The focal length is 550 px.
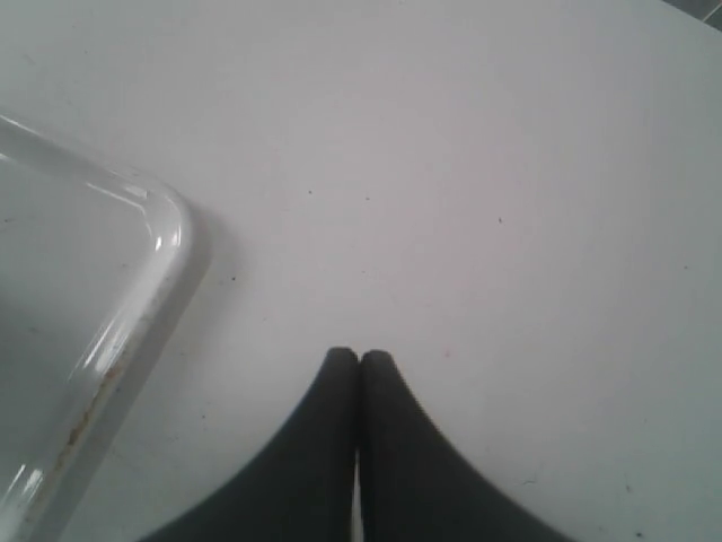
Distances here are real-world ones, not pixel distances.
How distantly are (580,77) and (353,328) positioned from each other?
21.7 cm

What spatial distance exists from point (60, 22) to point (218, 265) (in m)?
0.151

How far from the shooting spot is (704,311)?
0.974 ft

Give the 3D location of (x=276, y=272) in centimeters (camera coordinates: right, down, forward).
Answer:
(-3.8, 1.2, 25.5)

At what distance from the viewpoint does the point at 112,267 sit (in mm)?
238

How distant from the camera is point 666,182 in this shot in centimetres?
32.6

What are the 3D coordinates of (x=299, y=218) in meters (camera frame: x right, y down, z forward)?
(-0.029, -0.013, 0.268)

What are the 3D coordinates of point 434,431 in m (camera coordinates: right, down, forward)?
(0.011, 0.028, 0.085)

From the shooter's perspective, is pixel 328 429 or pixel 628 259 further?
pixel 628 259

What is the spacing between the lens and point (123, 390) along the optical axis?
0.224 m

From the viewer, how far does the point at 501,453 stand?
0.245 meters

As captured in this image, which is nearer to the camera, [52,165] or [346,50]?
[52,165]

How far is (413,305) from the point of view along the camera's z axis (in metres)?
0.263

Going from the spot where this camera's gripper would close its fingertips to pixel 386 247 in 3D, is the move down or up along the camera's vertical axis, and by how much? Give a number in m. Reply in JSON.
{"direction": "up", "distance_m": 0.031}

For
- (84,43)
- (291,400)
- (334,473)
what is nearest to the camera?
(334,473)

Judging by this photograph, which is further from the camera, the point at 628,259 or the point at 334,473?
the point at 628,259

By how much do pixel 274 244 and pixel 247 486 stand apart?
0.642ft

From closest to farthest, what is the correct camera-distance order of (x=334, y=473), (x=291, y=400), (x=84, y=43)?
(x=334, y=473)
(x=291, y=400)
(x=84, y=43)

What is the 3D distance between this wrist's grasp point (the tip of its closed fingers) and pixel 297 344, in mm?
128

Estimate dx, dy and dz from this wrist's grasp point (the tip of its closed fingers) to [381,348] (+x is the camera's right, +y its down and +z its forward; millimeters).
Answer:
(11, 15, 132)

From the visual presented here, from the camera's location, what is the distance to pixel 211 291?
246 millimetres

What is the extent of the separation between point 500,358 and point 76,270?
0.192m

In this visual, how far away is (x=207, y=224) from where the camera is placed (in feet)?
0.843

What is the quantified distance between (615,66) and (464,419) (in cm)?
24.7

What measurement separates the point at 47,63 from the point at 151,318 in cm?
13.9

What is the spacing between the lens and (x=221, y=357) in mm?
236

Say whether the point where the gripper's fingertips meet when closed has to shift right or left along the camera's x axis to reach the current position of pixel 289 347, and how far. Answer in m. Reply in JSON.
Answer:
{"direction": "left", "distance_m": 0.030}
